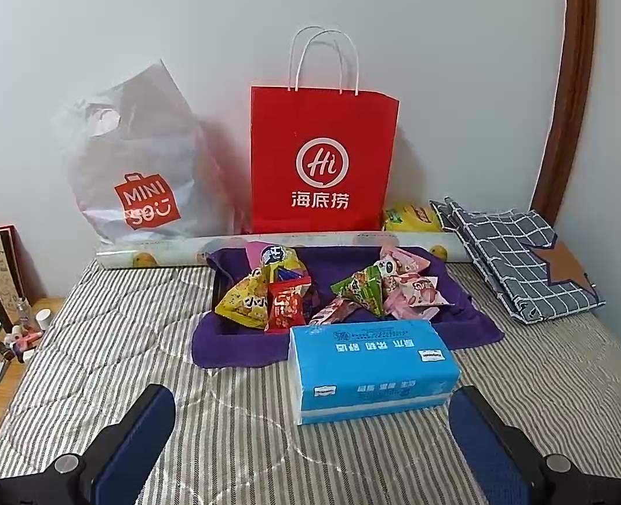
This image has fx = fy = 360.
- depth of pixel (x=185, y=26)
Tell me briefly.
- Depth: 19.9 inches.
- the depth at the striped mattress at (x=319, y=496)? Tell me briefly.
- Estimated at 9.5 inches.
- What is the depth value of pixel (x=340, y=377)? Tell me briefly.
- Looks like 11.5 inches.
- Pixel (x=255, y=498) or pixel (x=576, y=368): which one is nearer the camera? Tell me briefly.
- Pixel (x=255, y=498), it seems.
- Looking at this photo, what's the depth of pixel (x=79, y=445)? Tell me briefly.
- The depth is 9.8 inches.
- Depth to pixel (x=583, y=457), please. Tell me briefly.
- Approximately 9.9 inches.
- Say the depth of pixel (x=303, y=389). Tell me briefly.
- The camera is 11.1 inches from pixel (x=303, y=389).
